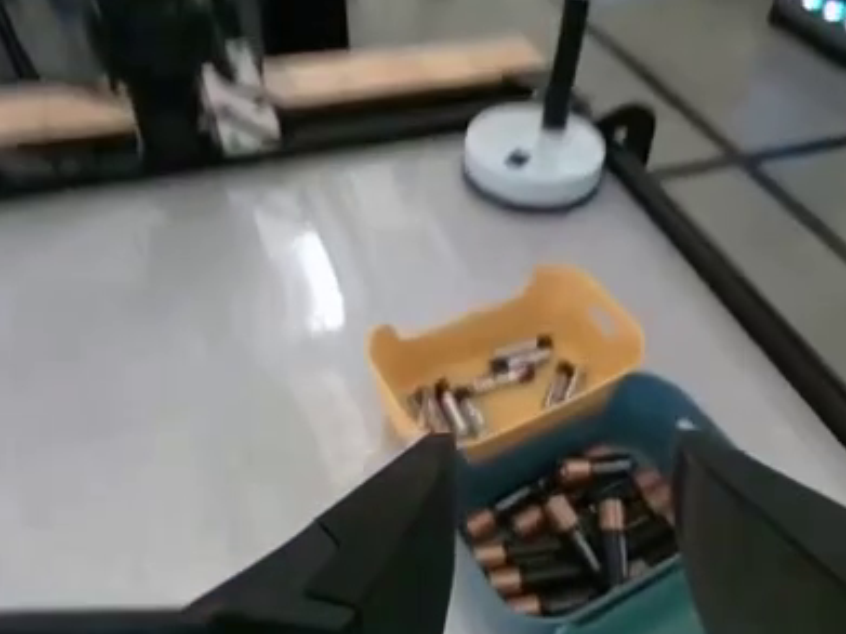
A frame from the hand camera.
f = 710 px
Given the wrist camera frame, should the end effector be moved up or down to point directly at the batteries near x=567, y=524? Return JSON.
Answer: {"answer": "down"}
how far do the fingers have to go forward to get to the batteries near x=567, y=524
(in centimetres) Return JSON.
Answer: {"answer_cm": 22.6}
